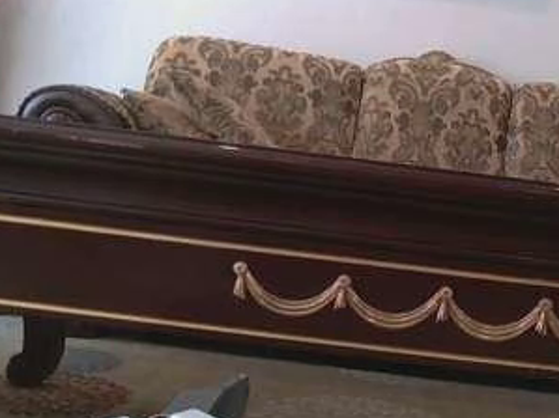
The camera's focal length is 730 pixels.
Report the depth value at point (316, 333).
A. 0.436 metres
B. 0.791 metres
B
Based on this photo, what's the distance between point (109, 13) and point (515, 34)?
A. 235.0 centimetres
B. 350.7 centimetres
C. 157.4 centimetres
C
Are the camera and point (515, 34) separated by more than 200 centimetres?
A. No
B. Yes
B
